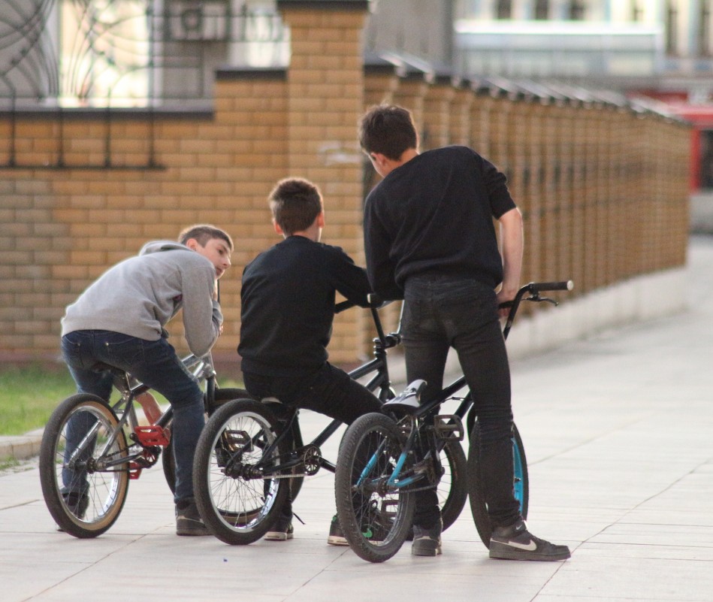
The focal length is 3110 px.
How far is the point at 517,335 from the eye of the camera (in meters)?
38.4

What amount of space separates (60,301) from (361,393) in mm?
14584

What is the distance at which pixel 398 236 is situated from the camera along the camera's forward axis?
1180 cm

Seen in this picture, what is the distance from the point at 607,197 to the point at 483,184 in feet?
132

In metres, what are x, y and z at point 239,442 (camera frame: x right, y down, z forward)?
(-0.46, 0.56, 12.27)

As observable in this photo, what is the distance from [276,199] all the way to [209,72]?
24.1m

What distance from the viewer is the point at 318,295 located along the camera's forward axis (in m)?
12.4

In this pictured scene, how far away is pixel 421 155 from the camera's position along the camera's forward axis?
38.8 feet

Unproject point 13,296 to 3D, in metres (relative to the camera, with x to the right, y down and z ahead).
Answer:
(-2.95, -0.04, 26.83)

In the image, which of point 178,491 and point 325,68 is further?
point 325,68

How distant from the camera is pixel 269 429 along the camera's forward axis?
40.7 feet

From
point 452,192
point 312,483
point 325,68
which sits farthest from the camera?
point 325,68

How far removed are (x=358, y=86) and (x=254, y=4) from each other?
18092mm

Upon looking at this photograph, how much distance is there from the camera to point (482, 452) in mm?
11711

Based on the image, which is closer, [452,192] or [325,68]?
[452,192]

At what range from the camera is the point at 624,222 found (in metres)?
55.2

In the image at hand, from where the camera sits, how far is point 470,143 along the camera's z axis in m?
33.4

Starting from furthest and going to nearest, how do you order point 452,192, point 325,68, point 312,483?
point 325,68
point 312,483
point 452,192

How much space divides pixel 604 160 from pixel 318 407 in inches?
1515

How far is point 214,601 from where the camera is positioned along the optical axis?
10625 millimetres

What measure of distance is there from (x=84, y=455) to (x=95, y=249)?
1416 cm

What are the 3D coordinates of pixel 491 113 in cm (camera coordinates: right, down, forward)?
(158, -220, 3641)

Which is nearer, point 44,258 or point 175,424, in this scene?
point 175,424
